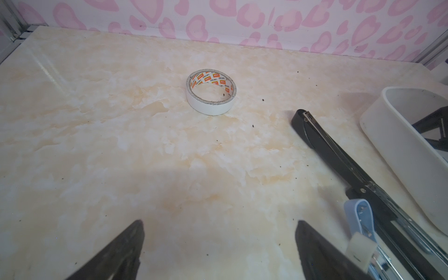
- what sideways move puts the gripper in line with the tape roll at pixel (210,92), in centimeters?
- 1.1 cm left, more or less.
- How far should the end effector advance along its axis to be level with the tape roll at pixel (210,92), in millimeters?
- Looks like 253 mm.
